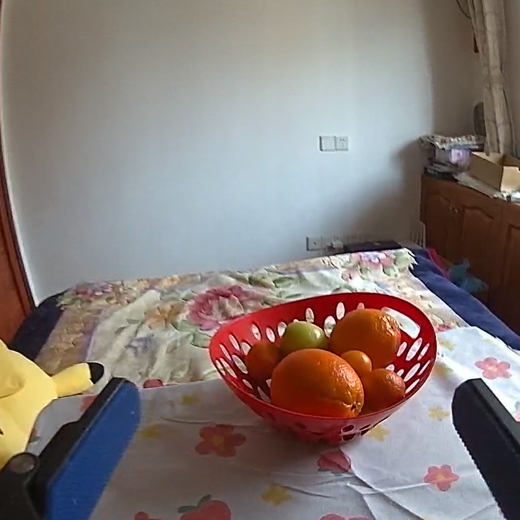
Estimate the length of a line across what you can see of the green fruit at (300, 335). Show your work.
Physical span ≈ 5.0 cm
Endpoints: (280, 340), (324, 331)
Apparent span = √((324 − 280)² + (340 − 331)²) = 45 px
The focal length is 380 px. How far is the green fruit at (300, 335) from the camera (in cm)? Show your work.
Distance = focal length × physical span / apparent span = 380 × 5.0 / 45 = 42.2 cm
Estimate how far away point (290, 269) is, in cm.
144.3
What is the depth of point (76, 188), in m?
1.841
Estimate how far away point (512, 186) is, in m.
1.583
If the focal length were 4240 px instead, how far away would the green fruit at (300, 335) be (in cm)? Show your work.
Distance = focal length × physical span / apparent span = 4240 × 5.0 / 45 = 471.1 cm
